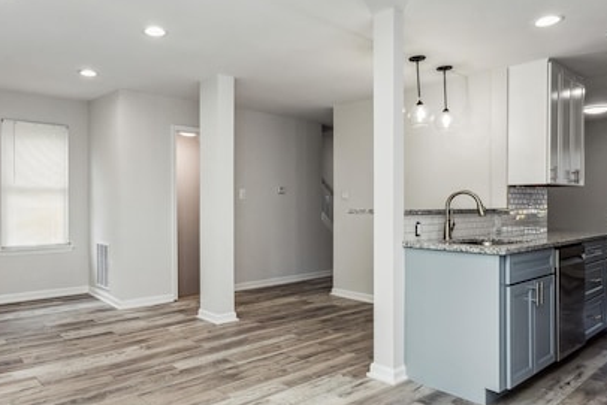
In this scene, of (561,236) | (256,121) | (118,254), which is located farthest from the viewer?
(256,121)

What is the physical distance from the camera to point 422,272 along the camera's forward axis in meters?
3.13

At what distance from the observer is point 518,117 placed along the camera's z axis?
14.4 ft

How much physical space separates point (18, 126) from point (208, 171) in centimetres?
234

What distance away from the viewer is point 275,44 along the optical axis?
3652 millimetres

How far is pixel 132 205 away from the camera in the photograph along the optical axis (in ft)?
16.4

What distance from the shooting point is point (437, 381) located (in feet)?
9.98

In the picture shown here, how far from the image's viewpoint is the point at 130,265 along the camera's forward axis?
4.96m

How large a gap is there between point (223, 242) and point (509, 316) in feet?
8.54

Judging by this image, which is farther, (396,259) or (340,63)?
(340,63)

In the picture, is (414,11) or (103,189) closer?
(414,11)

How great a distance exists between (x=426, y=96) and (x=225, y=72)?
210cm

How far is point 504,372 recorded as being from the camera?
281 cm

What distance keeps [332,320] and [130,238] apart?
2318mm

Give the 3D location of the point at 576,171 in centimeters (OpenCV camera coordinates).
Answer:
(251, -29, 475)

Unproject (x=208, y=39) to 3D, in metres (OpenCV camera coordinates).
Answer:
(-0.72, -1.23, 3.49)

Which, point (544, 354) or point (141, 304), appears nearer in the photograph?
point (544, 354)

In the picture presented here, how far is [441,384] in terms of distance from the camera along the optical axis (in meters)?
3.02

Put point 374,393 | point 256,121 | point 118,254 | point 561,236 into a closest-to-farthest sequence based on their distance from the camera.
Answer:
1. point 374,393
2. point 561,236
3. point 118,254
4. point 256,121

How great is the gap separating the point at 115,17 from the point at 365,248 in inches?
150

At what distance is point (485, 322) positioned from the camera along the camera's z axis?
9.38 feet

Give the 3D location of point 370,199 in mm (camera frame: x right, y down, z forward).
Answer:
(761, -36, 5708)

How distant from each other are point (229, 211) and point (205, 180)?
42 cm
